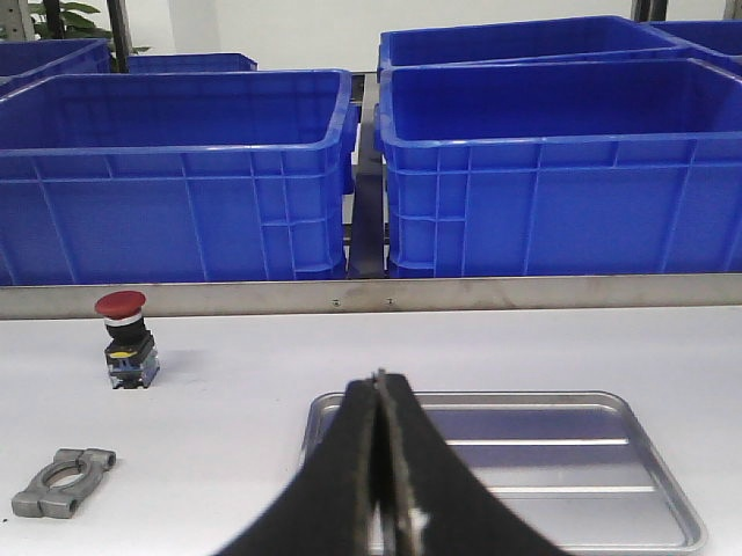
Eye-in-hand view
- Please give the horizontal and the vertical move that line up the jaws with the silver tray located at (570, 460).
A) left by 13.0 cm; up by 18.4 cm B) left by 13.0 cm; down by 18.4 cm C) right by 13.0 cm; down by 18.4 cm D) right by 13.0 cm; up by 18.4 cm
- C
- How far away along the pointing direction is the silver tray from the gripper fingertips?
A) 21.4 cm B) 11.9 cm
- A
